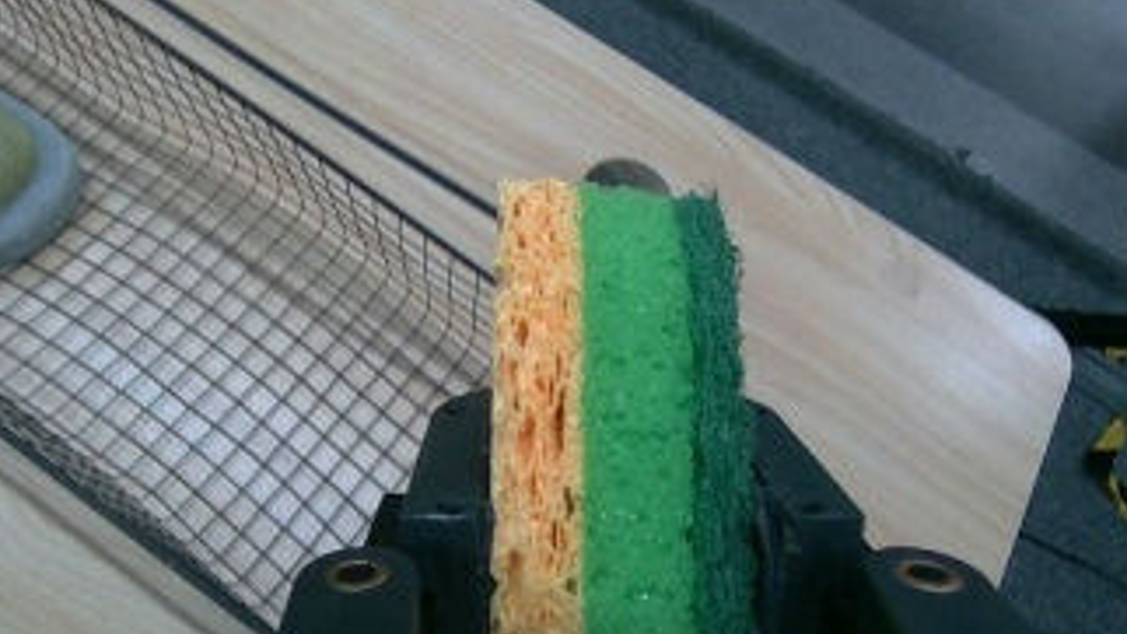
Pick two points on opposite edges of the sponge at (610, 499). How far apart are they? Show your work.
Physical size ≈ 2.5 cm
Edges: (495, 499), (747, 499)
Apparent size = 747 − 495 = 252 px
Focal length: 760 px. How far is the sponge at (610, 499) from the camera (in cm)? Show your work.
Depth = focal length × physical size ÷ apparent size = 760 × 2.5 ÷ 252 = 7.5 cm
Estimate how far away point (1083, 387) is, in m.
1.149
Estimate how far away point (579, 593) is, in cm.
7.1
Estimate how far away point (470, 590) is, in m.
0.075
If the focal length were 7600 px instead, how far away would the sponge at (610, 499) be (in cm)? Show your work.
Depth = focal length × physical size ÷ apparent size = 7600 × 2.5 ÷ 252 = 75.4 cm
